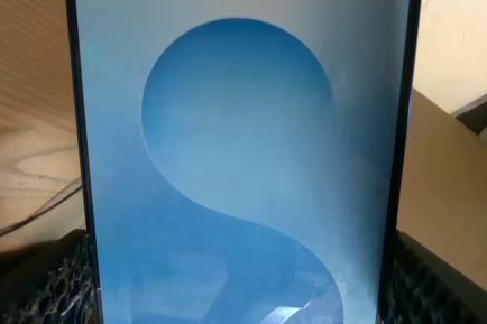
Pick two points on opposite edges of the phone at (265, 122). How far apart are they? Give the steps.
Physical size: about 7.7 cm
Edges: (77, 122), (406, 122)
Size in pixels = 406 - 77 = 329 px
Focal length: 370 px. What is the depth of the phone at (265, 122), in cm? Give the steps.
Depth = focal length * physical size / size in pixels = 370 * 7.7 / 329 = 8.7 cm
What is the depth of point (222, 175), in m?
0.086
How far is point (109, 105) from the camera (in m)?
0.083
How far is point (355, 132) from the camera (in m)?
0.085
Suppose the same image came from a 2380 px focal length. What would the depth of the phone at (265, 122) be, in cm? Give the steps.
Depth = focal length * physical size / size in pixels = 2380 * 7.7 / 329 = 55.7 cm
